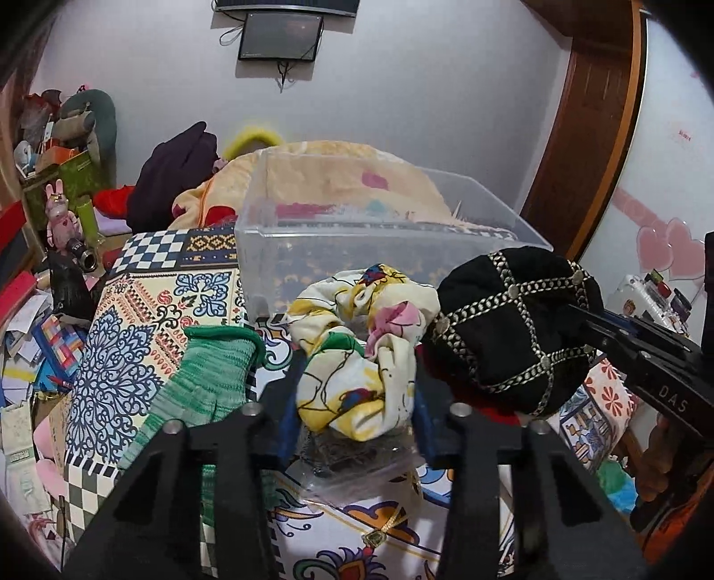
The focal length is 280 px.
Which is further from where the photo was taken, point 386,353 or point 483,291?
point 483,291

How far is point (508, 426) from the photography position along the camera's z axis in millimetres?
68

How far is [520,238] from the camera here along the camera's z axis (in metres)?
0.238

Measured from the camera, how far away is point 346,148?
77.8cm

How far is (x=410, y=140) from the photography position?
1.532 m

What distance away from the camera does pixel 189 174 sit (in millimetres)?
620

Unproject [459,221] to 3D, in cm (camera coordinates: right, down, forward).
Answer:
(13.6, -8.8, 34.2)

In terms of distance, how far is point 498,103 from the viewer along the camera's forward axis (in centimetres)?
142.8

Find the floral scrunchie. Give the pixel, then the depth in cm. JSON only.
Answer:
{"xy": [357, 348], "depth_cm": 10.6}

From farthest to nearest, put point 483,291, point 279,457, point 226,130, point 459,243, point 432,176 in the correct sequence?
point 226,130 → point 432,176 → point 459,243 → point 483,291 → point 279,457

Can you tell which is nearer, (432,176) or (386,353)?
(386,353)

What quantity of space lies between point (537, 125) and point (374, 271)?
96.95 inches

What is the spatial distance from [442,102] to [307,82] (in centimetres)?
84.0

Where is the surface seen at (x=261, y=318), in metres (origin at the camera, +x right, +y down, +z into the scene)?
(-0.070, 0.022, 0.189)

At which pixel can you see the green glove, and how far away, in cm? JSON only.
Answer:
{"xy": [201, 379], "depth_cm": 11.8}

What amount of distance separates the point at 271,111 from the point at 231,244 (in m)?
1.363

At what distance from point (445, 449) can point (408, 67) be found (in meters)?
1.758

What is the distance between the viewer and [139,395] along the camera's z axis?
0.403 ft

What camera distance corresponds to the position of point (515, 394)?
123mm
